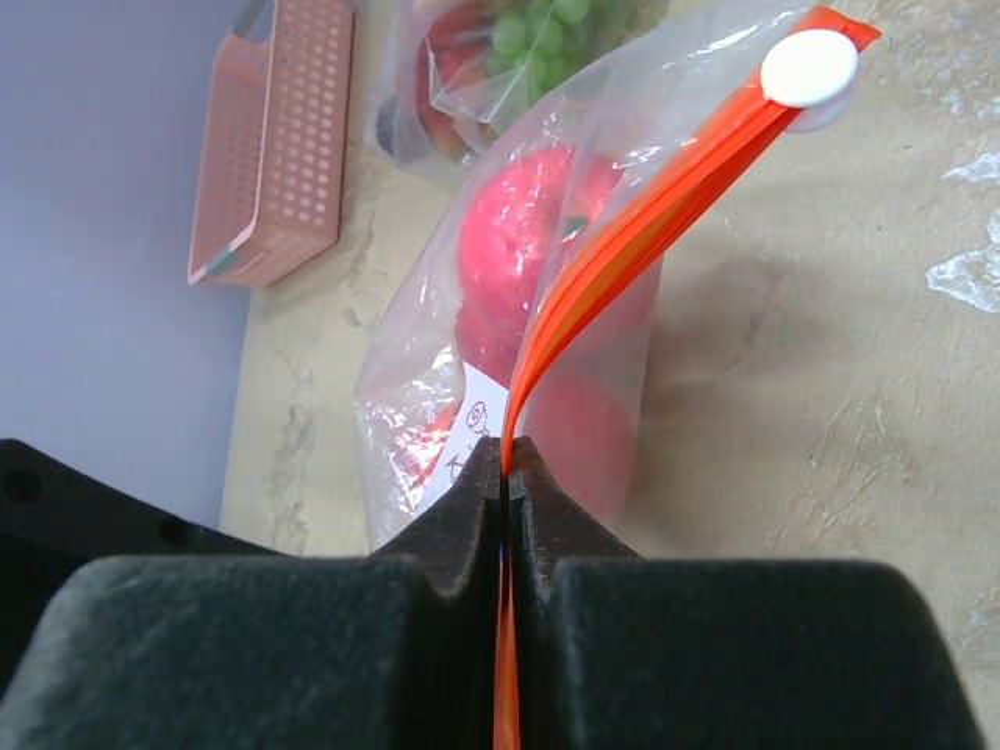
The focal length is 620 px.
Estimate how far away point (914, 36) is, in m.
0.230
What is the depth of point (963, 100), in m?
0.216
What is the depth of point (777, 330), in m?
0.256
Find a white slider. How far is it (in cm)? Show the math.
Position in the image: (810, 67)
Opposite edges: (792, 35), (834, 119)
Size in the image = √((834 − 792)² + (119 − 35)²) = 94 px
Real size ≈ 1.7 cm
Depth = focal length × real size ÷ size in the image = 620 × 1.7 ÷ 94 = 11.2 cm
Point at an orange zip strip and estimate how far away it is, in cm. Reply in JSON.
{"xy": [672, 188], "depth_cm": 11.7}
